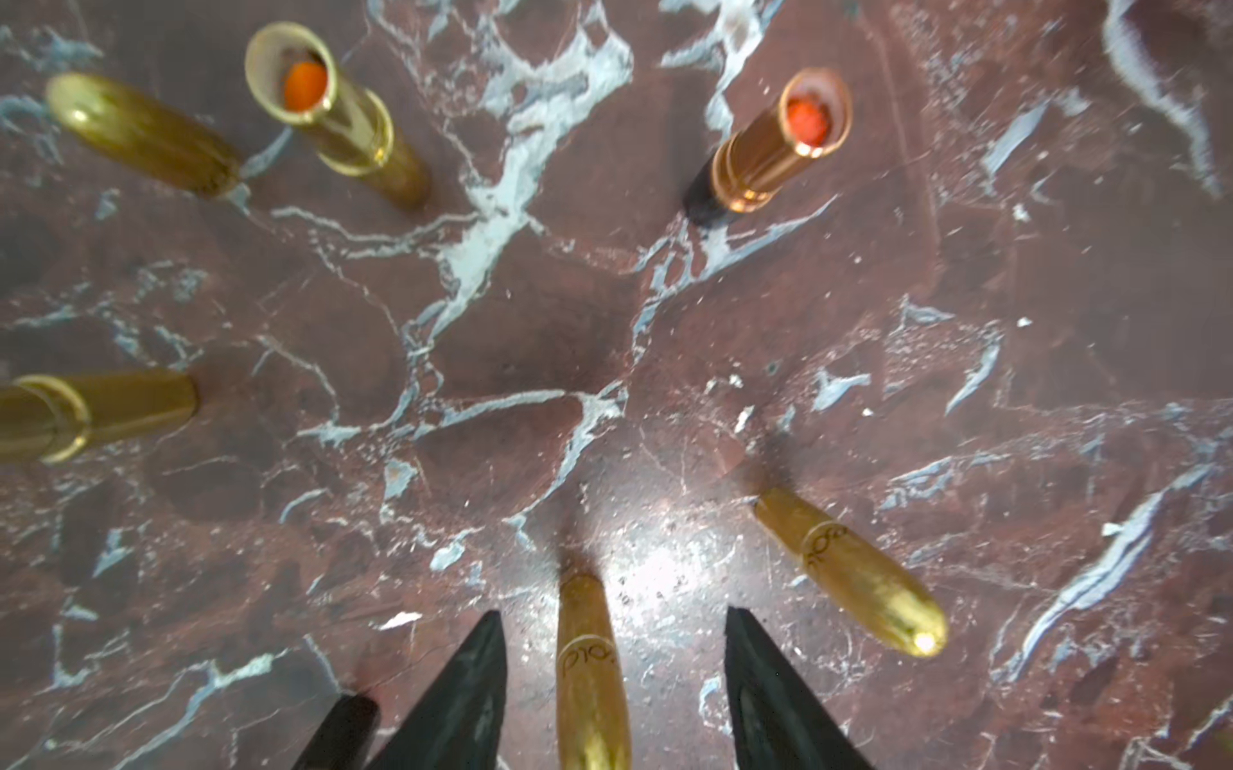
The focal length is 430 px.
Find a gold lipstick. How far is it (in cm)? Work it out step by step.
Location: (593, 672)
Endpoints: (556, 669), (621, 669)
Size in the image = 621 − 556 = 65 px
True size ≈ 1.9 cm
Depth = focal length × true size ÷ size in the image = 430 × 1.9 ÷ 65 = 12.6 cm
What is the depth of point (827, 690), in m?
0.182
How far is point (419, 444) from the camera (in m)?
0.150
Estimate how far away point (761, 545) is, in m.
0.171
